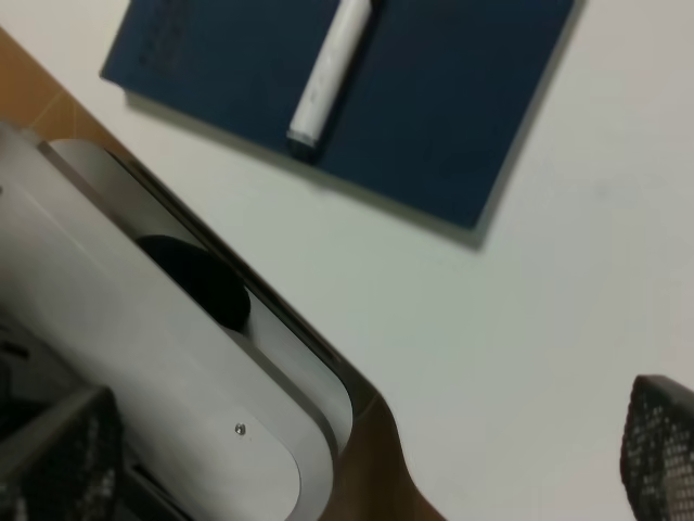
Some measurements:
(1) Along the viewing direction, how far away is pixel (185, 147)?
a) 24.9 cm
b) 36.3 cm
c) 17.0 cm
Solution: b
(2) How far from the camera would you say pixel (308, 270) is?
a) 121.6 cm
b) 65.9 cm
c) 35.7 cm
Solution: c
(3) How far away does pixel (363, 172) sit from the point where this was shot?
a) 56.4 cm
b) 33.6 cm
c) 20.0 cm
d) 94.6 cm
Solution: b
(4) Please identify which of pixel (492, 210) and pixel (61, 440) is nearest the camera.
a) pixel (61, 440)
b) pixel (492, 210)
Solution: a
(5) What's the camera's distance to pixel (189, 65)?
a) 22.4 cm
b) 34.5 cm
c) 53.1 cm
Solution: b
(6) From where this photo was taken, how far away is pixel (609, 148)?
a) 11.2 cm
b) 23.4 cm
c) 16.2 cm
d) 33.7 cm
Solution: d
